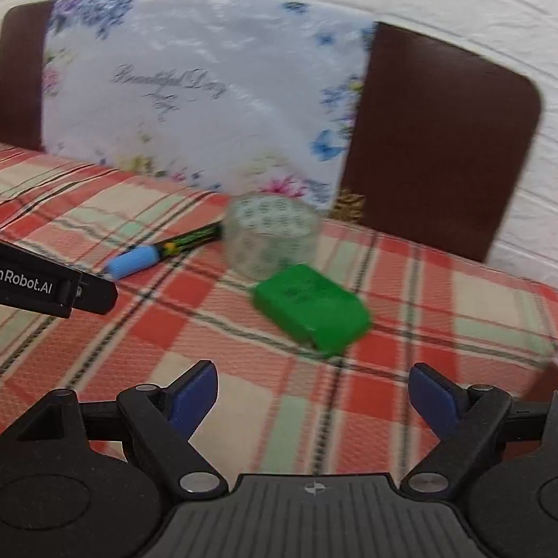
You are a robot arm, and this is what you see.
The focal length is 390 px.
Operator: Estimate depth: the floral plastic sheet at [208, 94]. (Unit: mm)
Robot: 421 mm.
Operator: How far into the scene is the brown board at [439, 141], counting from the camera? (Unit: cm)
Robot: About 40.8 cm.
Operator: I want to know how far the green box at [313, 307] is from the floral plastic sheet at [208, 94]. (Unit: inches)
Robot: Close to 12.0 in.
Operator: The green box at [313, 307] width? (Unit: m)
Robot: Probably around 0.083 m.
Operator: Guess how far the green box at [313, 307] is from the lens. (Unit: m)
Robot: The green box at [313, 307] sits about 0.283 m away.
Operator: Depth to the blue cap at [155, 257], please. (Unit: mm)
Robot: Maybe 307 mm.
